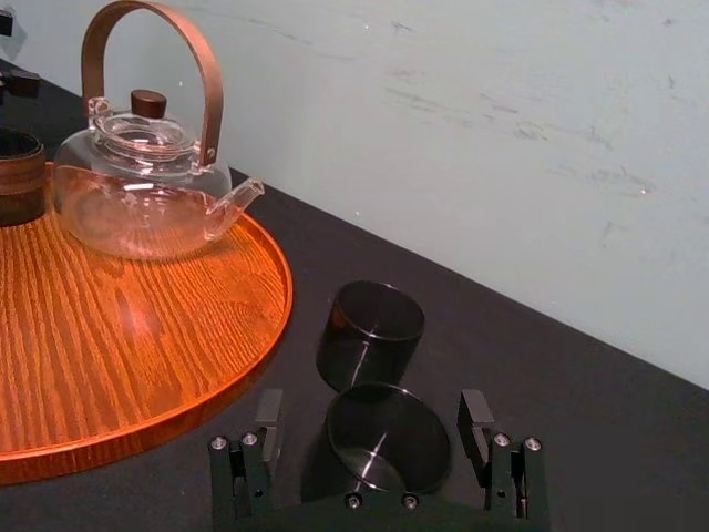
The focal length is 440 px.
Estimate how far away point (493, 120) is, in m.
0.441
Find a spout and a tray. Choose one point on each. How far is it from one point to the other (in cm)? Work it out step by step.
Spout: pixel (223, 215), depth ~ 36.0 cm
Tray: pixel (124, 354), depth ~ 27.9 cm
Gap in the image plane ~ 10.7 cm
Depth gap = 36.0 - 27.9 = 8.1 cm
Total distance = sqrt(gap in the image plane**2 + depth gap**2) = sqrt(10.7**2 + 8.1**2) = 13.4 cm
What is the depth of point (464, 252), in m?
0.505
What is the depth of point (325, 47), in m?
0.482
